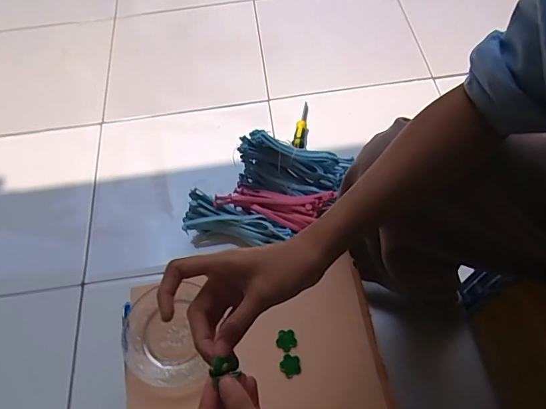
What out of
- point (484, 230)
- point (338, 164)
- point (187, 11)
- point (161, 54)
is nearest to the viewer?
point (484, 230)

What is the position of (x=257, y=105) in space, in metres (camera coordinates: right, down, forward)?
(-0.035, -0.227, 0.953)

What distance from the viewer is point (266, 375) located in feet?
1.50

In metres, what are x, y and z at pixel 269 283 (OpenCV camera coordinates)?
(-0.002, 0.058, 0.304)

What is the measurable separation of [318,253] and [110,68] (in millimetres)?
1159

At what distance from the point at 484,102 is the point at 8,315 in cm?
82.0

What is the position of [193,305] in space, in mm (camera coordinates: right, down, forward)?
(-60, 78, 319)

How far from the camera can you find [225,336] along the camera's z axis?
11.70 inches

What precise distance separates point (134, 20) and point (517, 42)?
106.5 cm

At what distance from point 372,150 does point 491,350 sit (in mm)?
402

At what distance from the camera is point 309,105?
0.92 meters

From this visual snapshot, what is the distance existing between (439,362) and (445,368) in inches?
0.49

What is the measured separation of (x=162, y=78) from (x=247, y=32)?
311 millimetres

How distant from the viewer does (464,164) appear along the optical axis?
1.159ft

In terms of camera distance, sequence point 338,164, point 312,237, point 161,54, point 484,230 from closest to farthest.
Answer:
1. point 312,237
2. point 484,230
3. point 338,164
4. point 161,54

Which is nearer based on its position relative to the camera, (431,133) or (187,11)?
(431,133)

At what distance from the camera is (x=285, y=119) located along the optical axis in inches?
38.50

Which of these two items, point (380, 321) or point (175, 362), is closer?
point (175, 362)

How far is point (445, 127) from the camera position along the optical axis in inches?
13.67

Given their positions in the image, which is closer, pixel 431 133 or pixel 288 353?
pixel 431 133

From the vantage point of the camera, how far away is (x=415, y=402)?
2.064 ft

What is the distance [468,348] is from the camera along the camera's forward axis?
25.38 inches

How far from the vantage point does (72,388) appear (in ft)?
2.31
